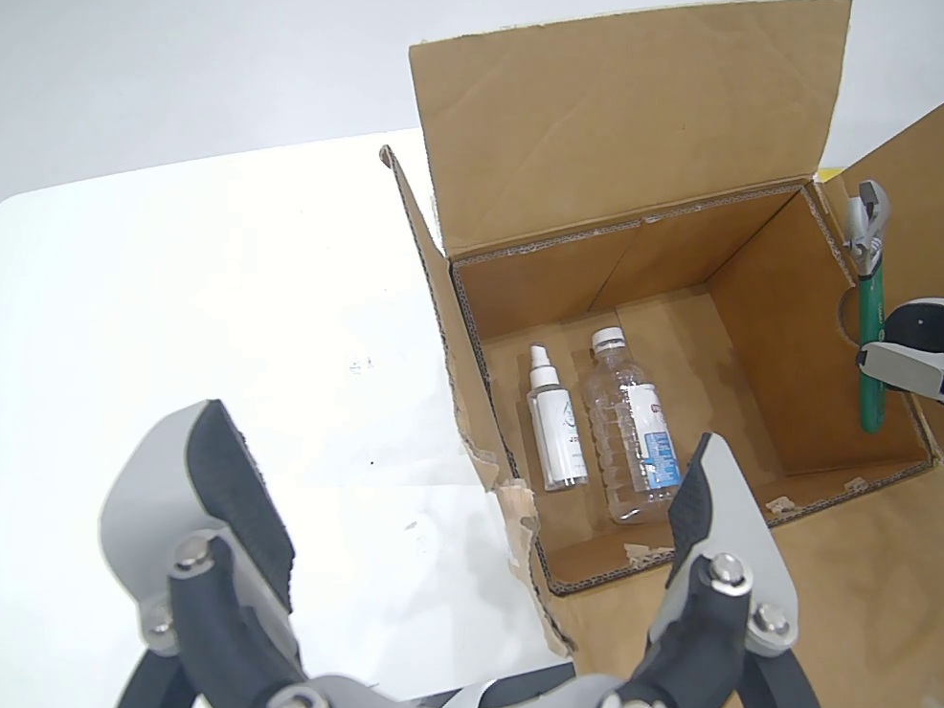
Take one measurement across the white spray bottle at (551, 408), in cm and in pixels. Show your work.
Physical span: about 13.8 cm
Endpoints: (539, 345), (567, 488)
Span in the image = sqrt((567 - 539)^2 + (488 - 345)^2) = 146 px
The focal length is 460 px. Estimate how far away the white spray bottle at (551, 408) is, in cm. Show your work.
Distance from the camera = focal length * physical span / span in the image = 460 * 13.8 / 146 = 43.5 cm
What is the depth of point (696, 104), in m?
0.293
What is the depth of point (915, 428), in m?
0.314
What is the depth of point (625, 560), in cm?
29.6
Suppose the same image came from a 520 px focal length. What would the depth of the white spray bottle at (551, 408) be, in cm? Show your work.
Distance from the camera = focal length * physical span / span in the image = 520 * 13.8 / 146 = 49.2 cm
